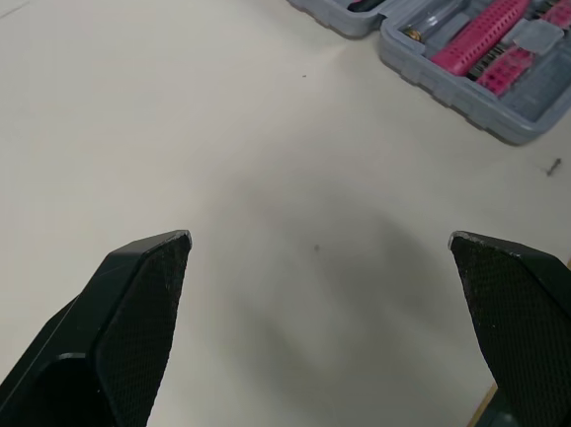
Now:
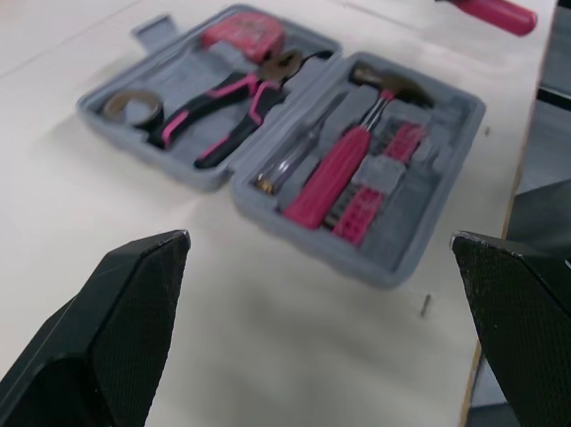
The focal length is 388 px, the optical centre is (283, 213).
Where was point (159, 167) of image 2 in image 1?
[313, 9]
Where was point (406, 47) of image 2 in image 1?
out of view
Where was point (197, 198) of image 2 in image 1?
[344, 43]
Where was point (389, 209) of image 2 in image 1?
[536, 73]
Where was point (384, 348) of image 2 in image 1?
[508, 189]
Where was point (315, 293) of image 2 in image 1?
[448, 134]
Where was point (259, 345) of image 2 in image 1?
[392, 165]
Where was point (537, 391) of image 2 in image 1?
on the gripper
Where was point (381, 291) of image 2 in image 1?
[513, 143]
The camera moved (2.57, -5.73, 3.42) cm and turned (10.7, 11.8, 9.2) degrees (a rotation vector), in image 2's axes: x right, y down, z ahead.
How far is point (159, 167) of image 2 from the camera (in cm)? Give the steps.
In image 1: (313, 9)
Lens distortion: small
Without the rotation = (313, 9) rotated by (-10.7, -11.8, -9.2) degrees = (208, 96)
Disparity in y = 96 − 167 = -71 px
Pixels from centre = 96 − 213 = -117 px
Depth = (focal length × move down − pixels from centre × move ahead) / disparity = (388 × (-5.73) − (-117) × 3.42) / (-71) = (-2223.24 − (-400.14)) / (-71) = -1823.1 / (-71) = 25.7 cm
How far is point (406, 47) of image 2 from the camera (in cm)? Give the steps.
In image 1: out of view, so can't triangulate
Depth ≈ 38.6 cm
